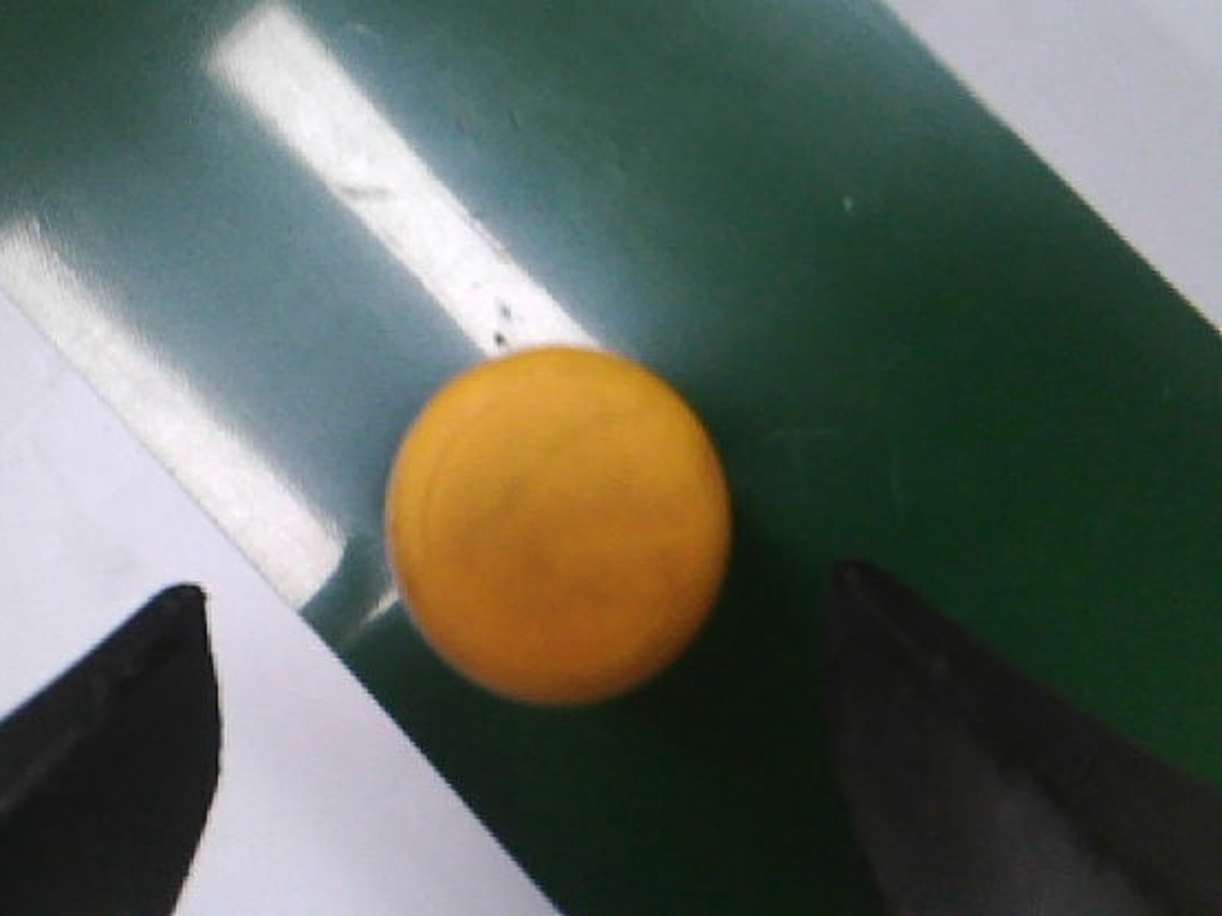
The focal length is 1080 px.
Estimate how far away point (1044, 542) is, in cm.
18.2
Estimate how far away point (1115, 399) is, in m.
0.18
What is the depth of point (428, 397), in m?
0.19
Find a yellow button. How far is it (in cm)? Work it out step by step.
Location: (558, 520)
Edge pixels: (559, 349), (559, 703)
Size in pixels = 703 − 349 = 354 px
Physical size ≈ 4.4 cm
Distance from the camera = focal length × physical size / size in pixels = 1080 × 4.4 / 354 = 13.4 cm
